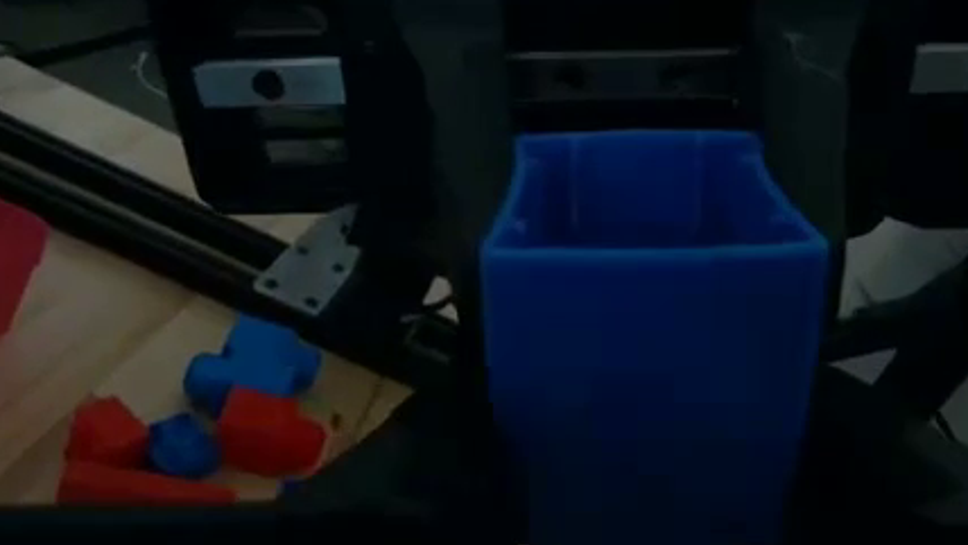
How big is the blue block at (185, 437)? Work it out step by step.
Real size ≈ 3.2 cm
Endpoints: (185, 414), (185, 476)
Size in pixels = 476 − 414 = 62 px
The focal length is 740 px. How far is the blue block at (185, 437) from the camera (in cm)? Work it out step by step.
Distance = focal length × real size / size in pixels = 740 × 3.2 / 62 = 38.2 cm
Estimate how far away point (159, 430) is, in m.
0.376
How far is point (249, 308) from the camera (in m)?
0.506
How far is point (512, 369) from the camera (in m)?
0.070
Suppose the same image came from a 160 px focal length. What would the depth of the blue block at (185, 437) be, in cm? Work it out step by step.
Distance = focal length × real size / size in pixels = 160 × 3.2 / 62 = 8.3 cm
